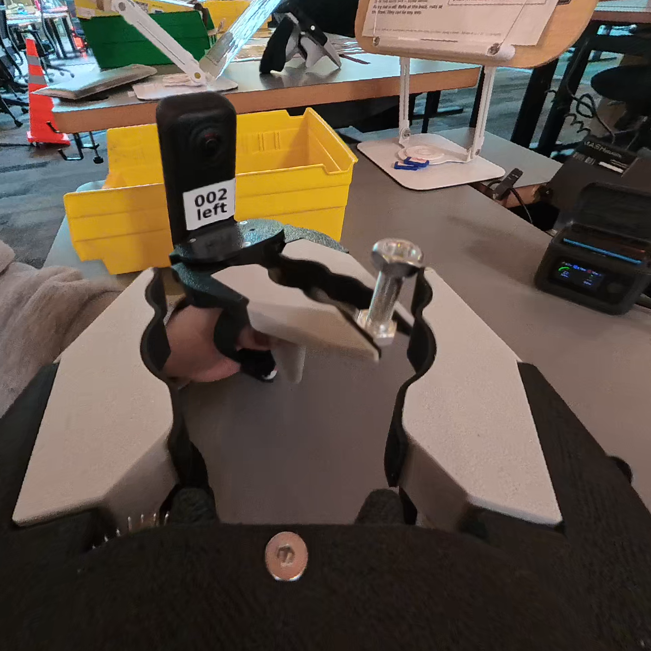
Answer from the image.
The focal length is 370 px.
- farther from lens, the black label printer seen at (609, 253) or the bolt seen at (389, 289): The black label printer.
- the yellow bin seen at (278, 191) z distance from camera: 363 millimetres.
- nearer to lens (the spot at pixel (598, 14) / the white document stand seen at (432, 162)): The white document stand seen at (432, 162).
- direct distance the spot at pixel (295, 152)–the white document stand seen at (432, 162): 226 millimetres.
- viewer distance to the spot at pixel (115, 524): 62 millimetres.
